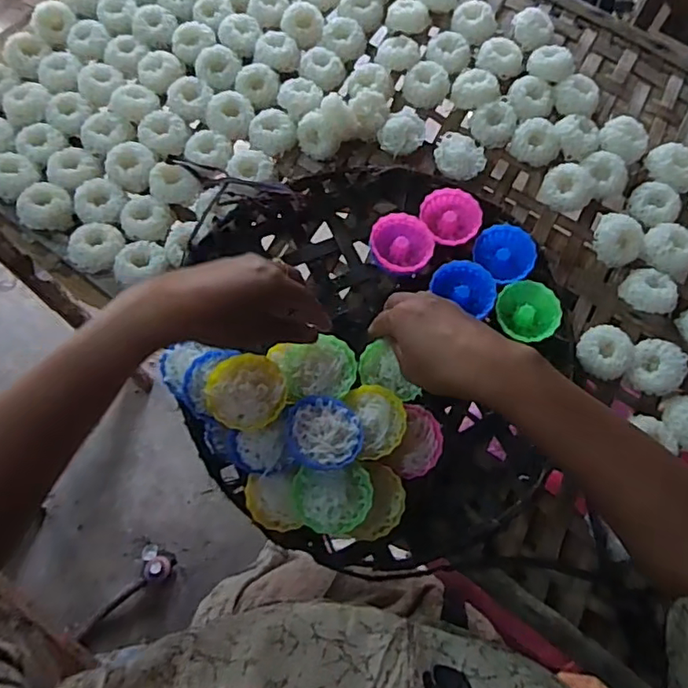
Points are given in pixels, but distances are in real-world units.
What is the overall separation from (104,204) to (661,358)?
0.563 metres

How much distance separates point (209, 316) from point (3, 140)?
0.403 m

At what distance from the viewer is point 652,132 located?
598 millimetres

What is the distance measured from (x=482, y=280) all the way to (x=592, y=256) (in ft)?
0.468

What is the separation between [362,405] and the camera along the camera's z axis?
18.50 inches

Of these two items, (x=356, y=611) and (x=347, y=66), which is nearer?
(x=356, y=611)

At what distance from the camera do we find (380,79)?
0.614m

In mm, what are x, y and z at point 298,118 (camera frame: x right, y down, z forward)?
(-49, -249, 608)

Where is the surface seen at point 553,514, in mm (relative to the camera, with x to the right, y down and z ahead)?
(188, 151, 491)

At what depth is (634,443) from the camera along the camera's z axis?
0.353 m

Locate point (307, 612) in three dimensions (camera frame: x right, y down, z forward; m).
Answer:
(-0.021, 0.166, 0.356)

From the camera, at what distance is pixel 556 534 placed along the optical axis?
0.487 m

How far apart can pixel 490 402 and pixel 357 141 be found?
36.4cm

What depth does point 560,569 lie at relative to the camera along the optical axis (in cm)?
48.1

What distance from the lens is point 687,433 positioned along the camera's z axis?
0.479 meters

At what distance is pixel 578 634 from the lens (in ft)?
1.512

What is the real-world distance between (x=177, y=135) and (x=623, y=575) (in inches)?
24.25

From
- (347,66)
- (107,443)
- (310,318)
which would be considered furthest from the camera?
(107,443)

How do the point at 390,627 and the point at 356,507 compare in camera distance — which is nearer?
the point at 390,627

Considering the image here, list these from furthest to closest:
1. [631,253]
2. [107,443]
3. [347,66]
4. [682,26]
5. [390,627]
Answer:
[682,26] → [107,443] → [347,66] → [631,253] → [390,627]

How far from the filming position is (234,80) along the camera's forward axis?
0.631 metres

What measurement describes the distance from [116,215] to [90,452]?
3.542 feet

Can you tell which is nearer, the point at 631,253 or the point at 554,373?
the point at 554,373
